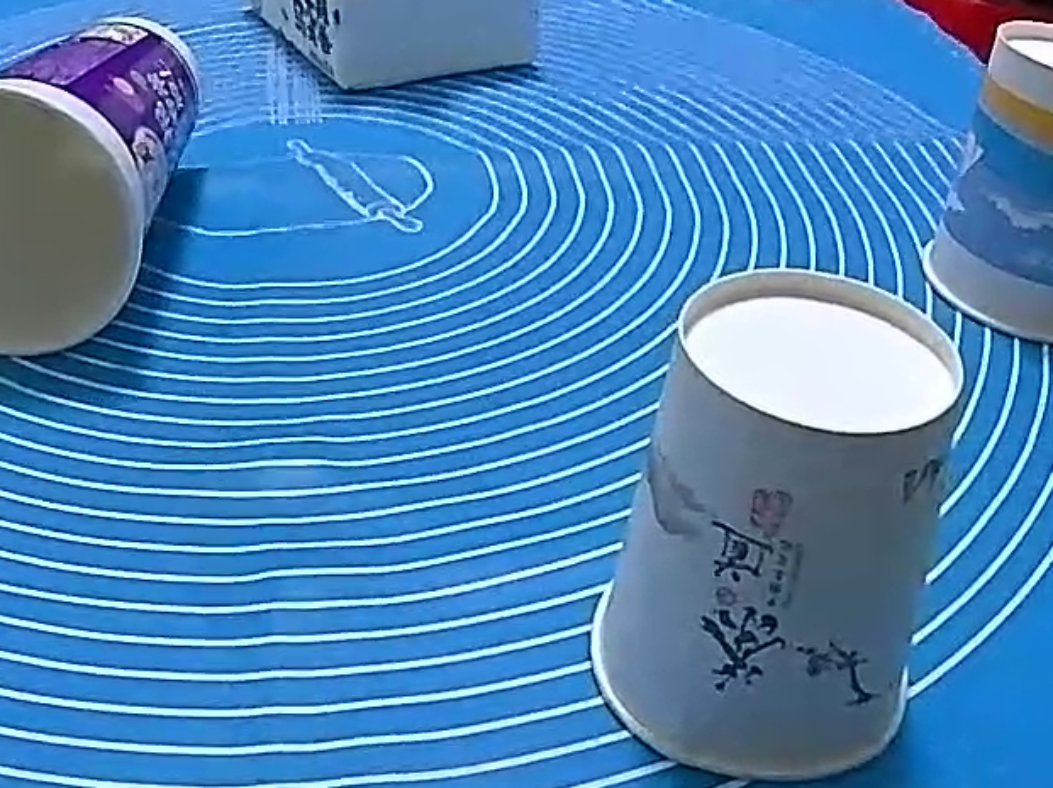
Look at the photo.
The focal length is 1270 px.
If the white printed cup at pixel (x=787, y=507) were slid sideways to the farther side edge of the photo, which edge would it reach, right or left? left
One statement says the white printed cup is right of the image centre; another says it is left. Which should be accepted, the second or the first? the first
